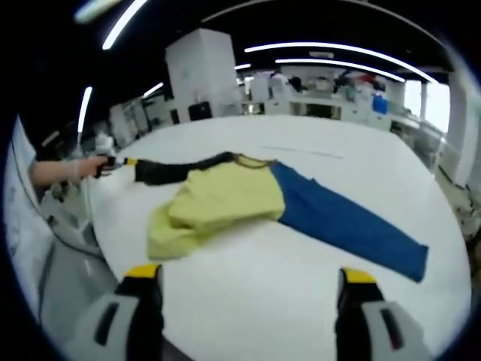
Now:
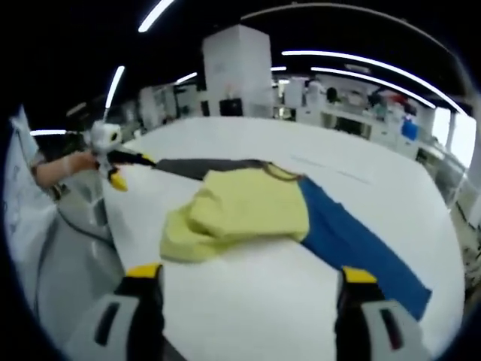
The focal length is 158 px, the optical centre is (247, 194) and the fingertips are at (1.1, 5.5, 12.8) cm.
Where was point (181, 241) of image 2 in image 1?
[165, 240]
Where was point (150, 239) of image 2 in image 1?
[137, 244]
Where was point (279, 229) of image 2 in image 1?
[255, 211]
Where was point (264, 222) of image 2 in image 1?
[240, 207]
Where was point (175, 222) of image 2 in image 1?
[157, 223]
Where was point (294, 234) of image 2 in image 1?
[270, 214]
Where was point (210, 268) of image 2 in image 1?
[195, 260]
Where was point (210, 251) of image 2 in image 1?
[193, 244]
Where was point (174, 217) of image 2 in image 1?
[156, 219]
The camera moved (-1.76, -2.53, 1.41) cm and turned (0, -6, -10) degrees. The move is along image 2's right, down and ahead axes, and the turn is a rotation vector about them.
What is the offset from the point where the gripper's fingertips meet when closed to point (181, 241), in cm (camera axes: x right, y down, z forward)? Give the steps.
Same point in image 1: (165, 240)
Lens distortion: too large to triangulate
Estimated depth ≈ 23.5 cm
Right of the camera ≈ -10.9 cm
Down from the camera ≈ 7.8 cm
Offset = (right, down, depth) − fingertips = (-10.9, 7.8, 23.5) − (1.1, 5.5, 12.8) = (-12.0, 2.3, 10.7) cm
Between the fingers? no
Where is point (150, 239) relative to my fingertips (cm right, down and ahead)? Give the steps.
Same point in image 1: (137, 244)
Lens distortion: too large to triangulate
Estimated depth ≈ 27.5 cm
Right of the camera ≈ -20.2 cm
Down from the camera ≈ 9.4 cm
Offset = (right, down, depth) − fingertips = (-20.2, 9.4, 27.5) − (1.1, 5.5, 12.8) = (-21.3, 3.9, 14.7) cm
Between the fingers? no
